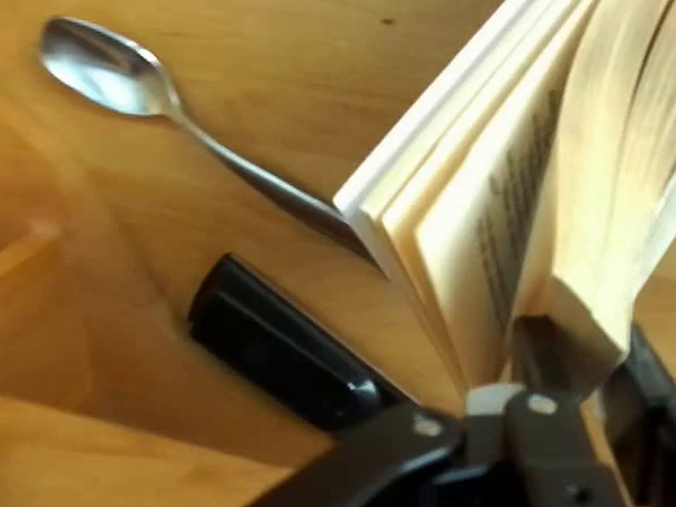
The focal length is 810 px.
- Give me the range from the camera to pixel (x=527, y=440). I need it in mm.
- 114 mm.
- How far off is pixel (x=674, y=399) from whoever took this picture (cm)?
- 12.5 cm.
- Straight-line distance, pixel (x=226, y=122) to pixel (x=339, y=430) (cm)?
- 17.1 cm.
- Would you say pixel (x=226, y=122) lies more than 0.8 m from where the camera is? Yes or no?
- No.
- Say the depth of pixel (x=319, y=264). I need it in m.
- 0.432 m.
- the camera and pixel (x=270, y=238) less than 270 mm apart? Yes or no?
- No.
